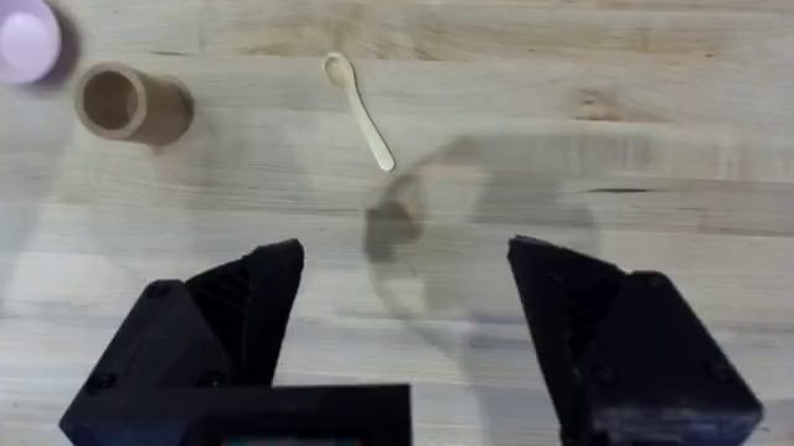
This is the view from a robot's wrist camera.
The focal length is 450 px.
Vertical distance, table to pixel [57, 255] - 0.0 centimetres
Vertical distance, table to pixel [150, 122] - 4.7 centimetres
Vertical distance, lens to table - 39.6 centimetres
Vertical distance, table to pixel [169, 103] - 2.8 centimetres
